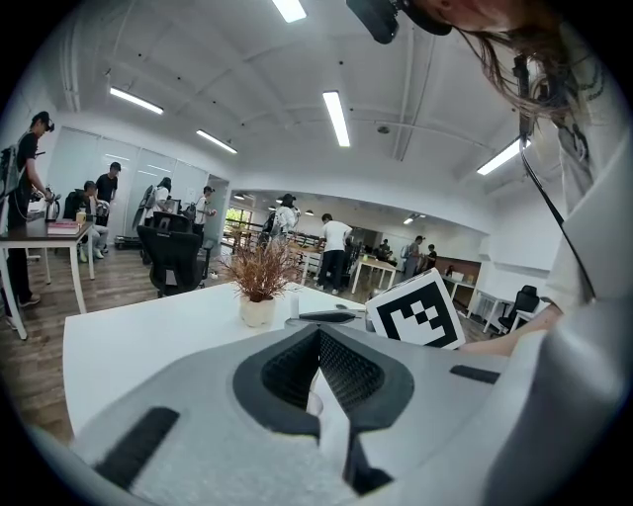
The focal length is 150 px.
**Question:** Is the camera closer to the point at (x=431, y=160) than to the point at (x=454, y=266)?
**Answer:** yes

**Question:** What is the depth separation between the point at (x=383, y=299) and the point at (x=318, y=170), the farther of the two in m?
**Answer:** 3.52 metres

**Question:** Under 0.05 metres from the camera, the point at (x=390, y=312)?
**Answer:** no

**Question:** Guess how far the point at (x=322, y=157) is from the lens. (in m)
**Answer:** 3.57 metres

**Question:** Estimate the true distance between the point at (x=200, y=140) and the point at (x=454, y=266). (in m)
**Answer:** 8.87 metres

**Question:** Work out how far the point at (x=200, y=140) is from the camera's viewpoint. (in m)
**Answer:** 2.97 metres

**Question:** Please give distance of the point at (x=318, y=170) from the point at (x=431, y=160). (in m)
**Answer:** 2.84 metres

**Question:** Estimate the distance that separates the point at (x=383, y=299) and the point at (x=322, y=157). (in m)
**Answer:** 4.30 metres

